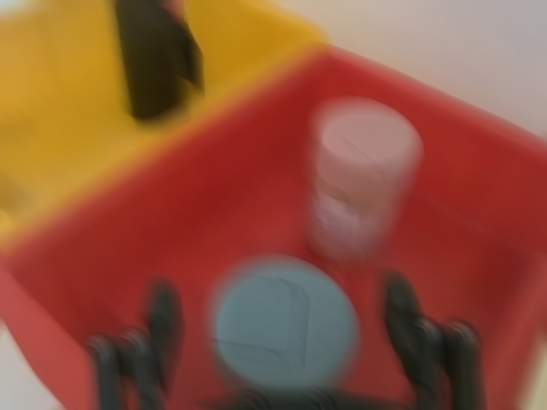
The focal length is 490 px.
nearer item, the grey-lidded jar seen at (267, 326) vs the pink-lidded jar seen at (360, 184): The grey-lidded jar
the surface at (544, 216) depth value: 26.9cm
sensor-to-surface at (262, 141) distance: 29.3cm
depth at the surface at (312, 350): 15.7cm
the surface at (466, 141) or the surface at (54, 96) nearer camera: The surface at (466, 141)
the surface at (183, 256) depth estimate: 27.7cm
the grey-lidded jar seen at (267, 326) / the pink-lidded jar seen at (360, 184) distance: 9.3cm
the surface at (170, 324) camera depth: 16.1cm
